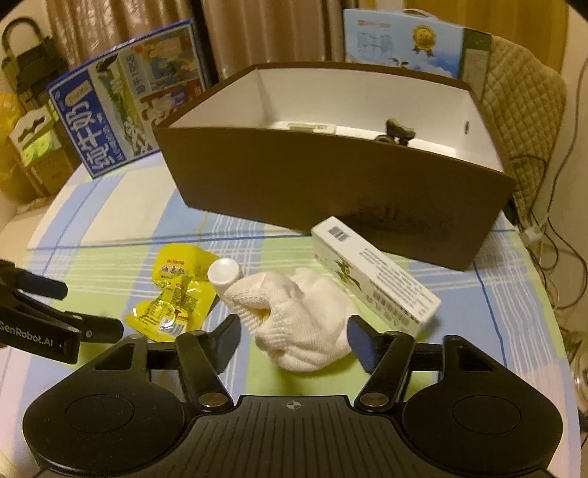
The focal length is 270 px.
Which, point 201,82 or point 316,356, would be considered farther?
point 201,82

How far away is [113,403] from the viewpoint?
0.047 metres

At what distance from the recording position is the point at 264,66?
1.232 feet

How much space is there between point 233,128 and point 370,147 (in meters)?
0.113

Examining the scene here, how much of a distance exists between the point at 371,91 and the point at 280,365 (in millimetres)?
385

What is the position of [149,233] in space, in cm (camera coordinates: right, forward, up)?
(-18.5, 31.8, 2.6)

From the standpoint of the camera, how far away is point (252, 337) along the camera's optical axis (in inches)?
8.79

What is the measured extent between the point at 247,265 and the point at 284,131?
0.136 m

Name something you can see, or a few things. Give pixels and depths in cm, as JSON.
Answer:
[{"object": "brown box", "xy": [331, 183], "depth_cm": 22.2}, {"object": "white cloth", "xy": [301, 320], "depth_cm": 17.1}, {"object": "blue milk carton", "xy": [125, 110], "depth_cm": 36.2}]

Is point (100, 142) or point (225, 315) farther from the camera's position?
point (100, 142)

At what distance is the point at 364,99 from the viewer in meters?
0.366

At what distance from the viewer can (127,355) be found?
7.3 centimetres

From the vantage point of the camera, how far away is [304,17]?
984 millimetres

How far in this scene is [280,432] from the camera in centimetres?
4.7

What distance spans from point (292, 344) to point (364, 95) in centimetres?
37.0

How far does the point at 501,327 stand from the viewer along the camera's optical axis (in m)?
0.194

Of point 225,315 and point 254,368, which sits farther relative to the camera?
point 225,315

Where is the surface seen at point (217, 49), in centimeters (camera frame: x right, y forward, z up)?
(-40.6, 112.3, 108.0)
